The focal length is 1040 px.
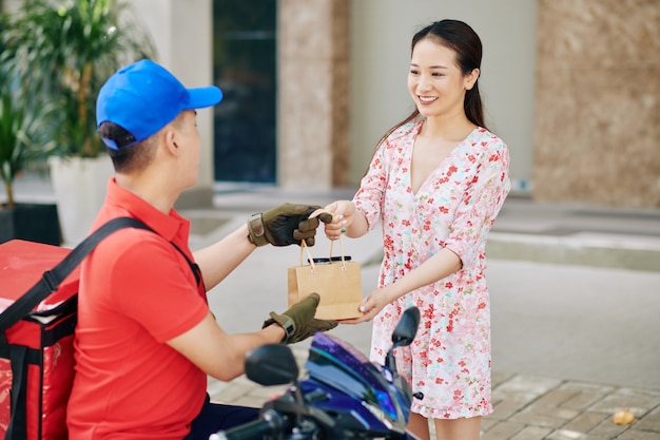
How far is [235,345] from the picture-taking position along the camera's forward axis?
2473 millimetres

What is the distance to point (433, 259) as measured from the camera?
3.07m

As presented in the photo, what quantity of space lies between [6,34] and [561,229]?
5436 mm

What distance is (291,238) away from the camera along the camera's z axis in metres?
3.06

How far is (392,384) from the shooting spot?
7.63ft

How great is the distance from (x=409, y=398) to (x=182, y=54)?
883 cm

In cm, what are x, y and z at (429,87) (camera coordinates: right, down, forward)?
(30, -41, 319)

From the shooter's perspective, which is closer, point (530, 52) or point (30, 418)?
point (30, 418)

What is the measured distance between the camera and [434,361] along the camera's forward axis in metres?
3.20

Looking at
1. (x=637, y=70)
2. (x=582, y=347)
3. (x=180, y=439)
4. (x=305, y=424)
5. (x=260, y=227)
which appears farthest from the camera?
(x=637, y=70)

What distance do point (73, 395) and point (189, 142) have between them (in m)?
0.66

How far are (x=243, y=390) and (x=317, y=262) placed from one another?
2357mm

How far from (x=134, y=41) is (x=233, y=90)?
3.77 metres

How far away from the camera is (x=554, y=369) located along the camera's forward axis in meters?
5.66

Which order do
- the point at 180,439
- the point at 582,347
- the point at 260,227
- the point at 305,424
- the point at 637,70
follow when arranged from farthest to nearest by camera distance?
the point at 637,70
the point at 582,347
the point at 260,227
the point at 180,439
the point at 305,424

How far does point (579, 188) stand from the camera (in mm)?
11570

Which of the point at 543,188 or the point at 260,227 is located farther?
the point at 543,188

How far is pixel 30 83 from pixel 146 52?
123 centimetres

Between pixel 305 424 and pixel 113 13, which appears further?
pixel 113 13

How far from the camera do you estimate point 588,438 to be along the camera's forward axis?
458cm

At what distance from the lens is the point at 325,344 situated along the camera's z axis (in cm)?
227

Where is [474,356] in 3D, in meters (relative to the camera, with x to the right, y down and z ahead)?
(0.45, 0.42, 3.22)

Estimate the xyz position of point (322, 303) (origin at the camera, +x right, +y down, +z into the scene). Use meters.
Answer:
(-0.02, 0.23, 2.90)
